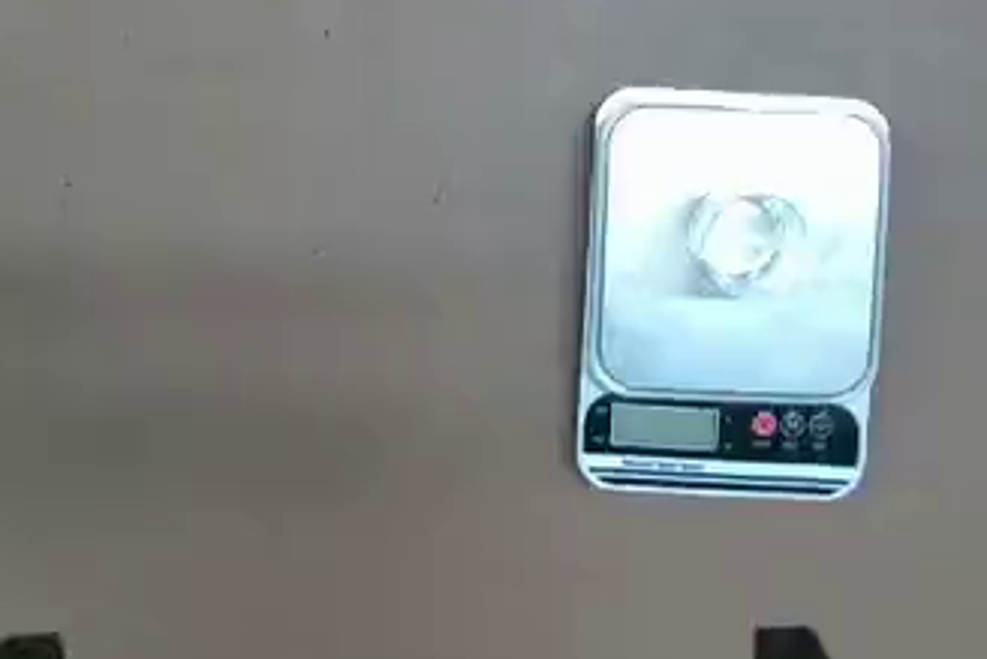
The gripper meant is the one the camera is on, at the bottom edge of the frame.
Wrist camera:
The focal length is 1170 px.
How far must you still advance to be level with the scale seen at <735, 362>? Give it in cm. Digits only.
41.4
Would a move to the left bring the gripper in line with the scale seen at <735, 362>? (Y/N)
N
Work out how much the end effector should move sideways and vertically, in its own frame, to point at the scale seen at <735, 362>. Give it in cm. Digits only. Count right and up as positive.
[13.0, -6.0]
